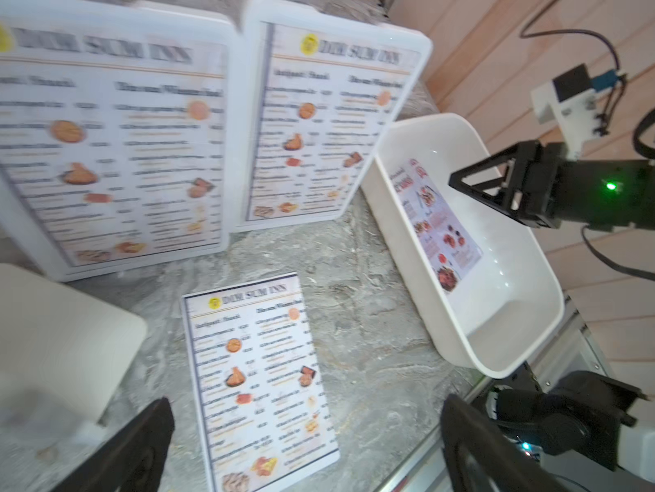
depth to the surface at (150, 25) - 0.14 meters
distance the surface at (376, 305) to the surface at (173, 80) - 0.33 meters
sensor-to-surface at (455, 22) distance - 0.58 meters
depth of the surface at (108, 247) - 0.24 meters
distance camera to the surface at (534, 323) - 0.44 meters
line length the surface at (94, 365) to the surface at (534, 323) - 0.56 meters
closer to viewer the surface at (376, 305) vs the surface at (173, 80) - the surface at (173, 80)
